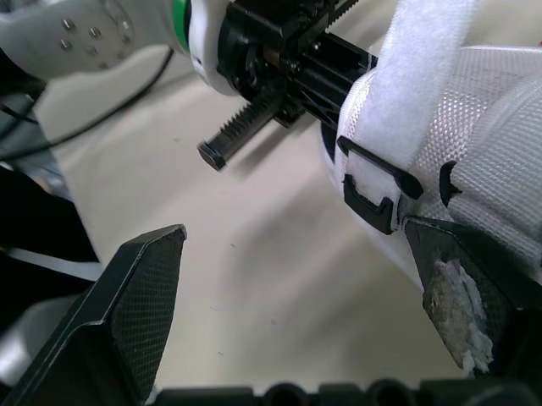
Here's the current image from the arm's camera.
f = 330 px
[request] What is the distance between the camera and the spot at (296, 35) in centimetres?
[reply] The spot at (296, 35) lies at roughly 12.6 cm from the camera.
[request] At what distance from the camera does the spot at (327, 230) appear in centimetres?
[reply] From where the picture was taken, the spot at (327, 230) is about 15.1 cm away.
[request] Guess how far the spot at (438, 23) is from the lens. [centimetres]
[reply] The spot at (438, 23) is at a depth of 7.2 cm.
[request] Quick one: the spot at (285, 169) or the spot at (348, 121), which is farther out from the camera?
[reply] Looking at the spot at (348, 121) and the spot at (285, 169), the one further back is the spot at (285, 169).
